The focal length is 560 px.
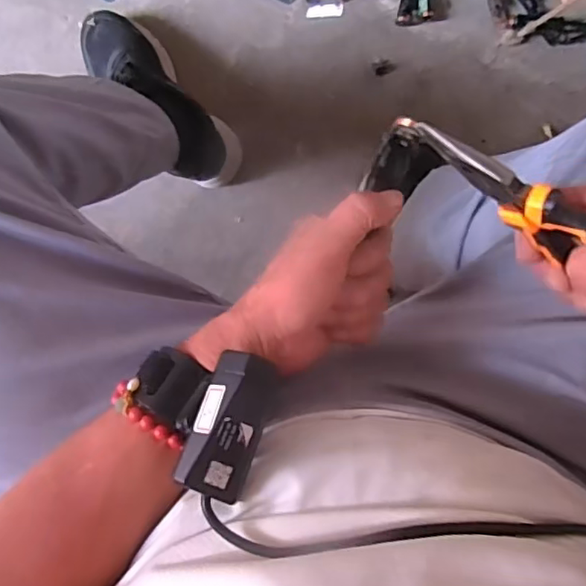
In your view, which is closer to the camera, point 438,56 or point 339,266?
point 339,266

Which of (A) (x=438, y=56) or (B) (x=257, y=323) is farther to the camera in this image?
(A) (x=438, y=56)

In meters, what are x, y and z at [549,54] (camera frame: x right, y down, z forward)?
(0.324, -0.308, 0.764)

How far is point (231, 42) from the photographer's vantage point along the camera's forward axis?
2.431 ft

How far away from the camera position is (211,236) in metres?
0.735

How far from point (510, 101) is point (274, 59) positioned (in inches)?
12.17

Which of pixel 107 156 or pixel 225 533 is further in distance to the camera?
pixel 107 156

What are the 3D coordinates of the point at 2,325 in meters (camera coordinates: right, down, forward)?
(-0.177, 0.020, 0.322)

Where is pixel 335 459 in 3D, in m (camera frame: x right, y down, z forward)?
(0.019, 0.081, 0.282)

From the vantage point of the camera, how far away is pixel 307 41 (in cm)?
73.1

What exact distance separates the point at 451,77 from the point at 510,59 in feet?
0.302

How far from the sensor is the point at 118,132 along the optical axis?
50.2 centimetres

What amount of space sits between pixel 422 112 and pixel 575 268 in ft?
1.599

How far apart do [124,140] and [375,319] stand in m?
0.315

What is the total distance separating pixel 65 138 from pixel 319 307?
268 millimetres

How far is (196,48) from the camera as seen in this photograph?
705 millimetres

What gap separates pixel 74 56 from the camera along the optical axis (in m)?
0.705

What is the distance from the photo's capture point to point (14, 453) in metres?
0.338

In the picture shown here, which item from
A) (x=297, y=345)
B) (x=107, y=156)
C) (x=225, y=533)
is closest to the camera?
(x=225, y=533)

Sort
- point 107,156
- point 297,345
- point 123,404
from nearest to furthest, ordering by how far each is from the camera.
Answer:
point 123,404, point 297,345, point 107,156

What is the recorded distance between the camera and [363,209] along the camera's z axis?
30.5 cm

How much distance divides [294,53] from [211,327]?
0.537 metres

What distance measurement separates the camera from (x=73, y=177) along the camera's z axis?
1.521 feet
